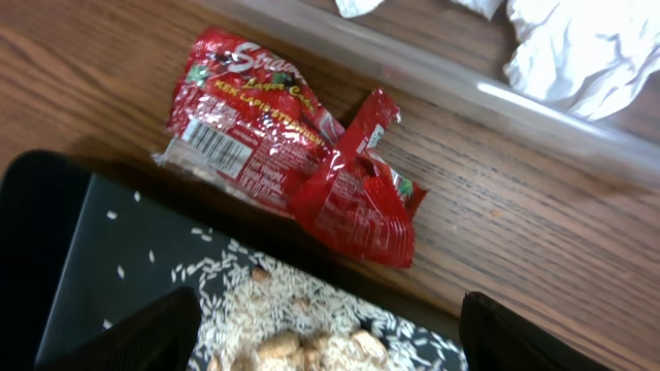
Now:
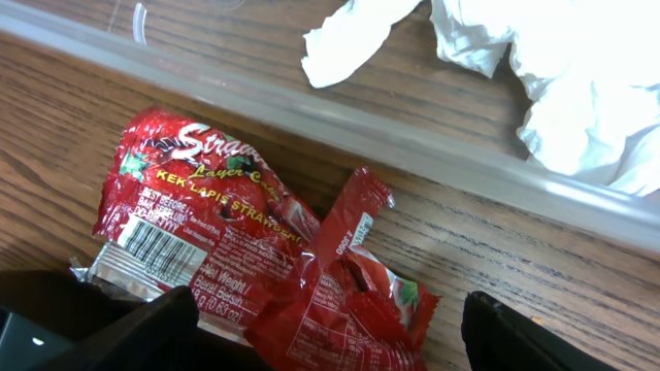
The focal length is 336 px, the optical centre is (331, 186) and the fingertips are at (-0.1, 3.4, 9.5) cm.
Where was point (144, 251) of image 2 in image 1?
[204, 146]
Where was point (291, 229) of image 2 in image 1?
[319, 134]
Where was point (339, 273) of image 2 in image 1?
[356, 168]
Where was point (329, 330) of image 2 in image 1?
[344, 211]
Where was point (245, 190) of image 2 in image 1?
[284, 101]
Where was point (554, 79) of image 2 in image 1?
[538, 25]
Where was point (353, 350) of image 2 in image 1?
[361, 224]
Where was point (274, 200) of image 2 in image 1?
[309, 110]
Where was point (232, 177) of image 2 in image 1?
[274, 90]
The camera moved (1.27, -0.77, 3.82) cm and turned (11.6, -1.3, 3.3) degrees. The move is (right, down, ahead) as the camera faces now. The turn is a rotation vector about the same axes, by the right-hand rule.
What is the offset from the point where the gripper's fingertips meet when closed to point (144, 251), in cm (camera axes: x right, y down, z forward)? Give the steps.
Match in image 1: (204, 146)
Lens distortion: small
With the camera's turn undone = (204, 146) rotated by (-11.6, 1.3, -3.3) degrees = (213, 221)
Parallax in x = 213 - 144 = 69 px
Pixels from centre = 213 - 331 = -118 px
Depth = (focal length × move right - pixels from centre × move ahead) / parallax = (336 × 1.27 - (-118) × 3.82) / 69 = (426.72 - (-450.76)) / 69 = 877.48 / 69 = 12.7 cm
Right of the camera = (x - centre x) × depth / focal length = (144 - 331) × 12.7 / 336 = -7.1 cm
Down from the camera = (y - centre y) × depth / focal length = (251 - 186) × 12.7 / 336 = 2.5 cm
From the fingertips = (right, down, depth) - fingertips = (-7.1, 2.5, 12.7) - (-0.1, 3.4, 9.5) = (-7.0, -0.9, 3.2) cm
Between the fingers? no
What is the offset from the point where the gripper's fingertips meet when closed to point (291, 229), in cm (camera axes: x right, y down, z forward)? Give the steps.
Match in image 1: (319, 134)
Lens distortion: small
With the camera's turn undone = (319, 134) rotated by (-11.6, 1.3, -3.3) degrees = (326, 203)
Parallax in x = 326 - 291 = 35 px
Pixels from centre = 326 - 331 = -5 px
Depth = (focal length × move right - pixels from centre × move ahead) / parallax = (336 × 1.27 - (-5) × 3.82) / 35 = (426.72 - (-19.1)) / 35 = 445.82 / 35 = 12.7 cm
Right of the camera = (x - centre x) × depth / focal length = (291 - 331) × 12.7 / 336 = -1.5 cm
Down from the camera = (y - centre y) × depth / focal length = (229 - 186) × 12.7 / 336 = 1.6 cm
From the fingertips = (right, down, depth) - fingertips = (-1.5, 1.6, 12.7) - (-0.1, 3.4, 9.5) = (-1.4, -1.8, 3.2) cm
Between the fingers? no
